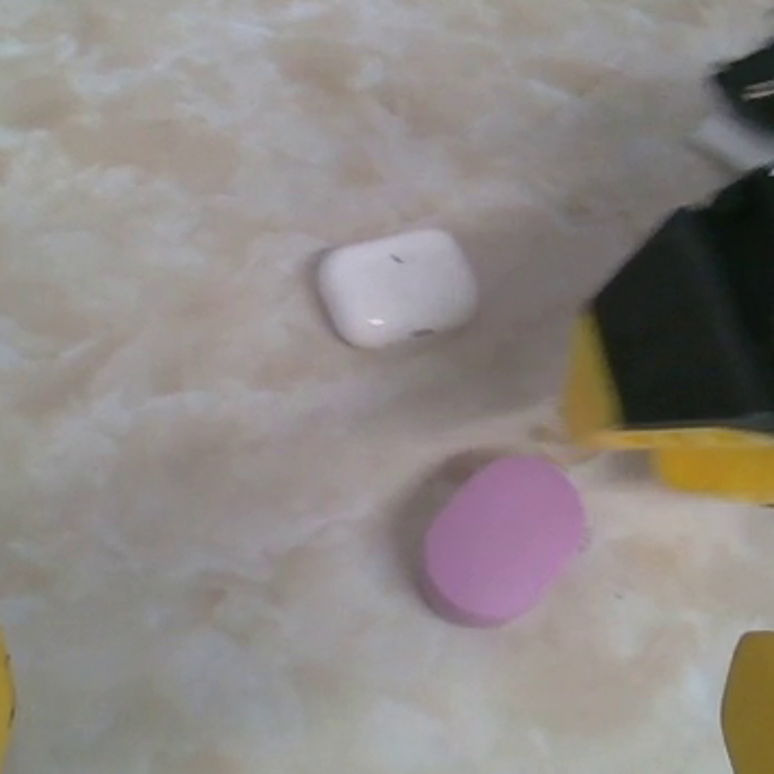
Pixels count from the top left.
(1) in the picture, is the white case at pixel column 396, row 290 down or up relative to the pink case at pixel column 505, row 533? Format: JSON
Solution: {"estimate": "up"}
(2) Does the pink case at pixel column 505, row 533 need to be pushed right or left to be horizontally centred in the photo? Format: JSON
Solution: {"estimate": "left"}
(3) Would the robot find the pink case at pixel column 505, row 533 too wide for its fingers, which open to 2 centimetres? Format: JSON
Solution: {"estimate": true}
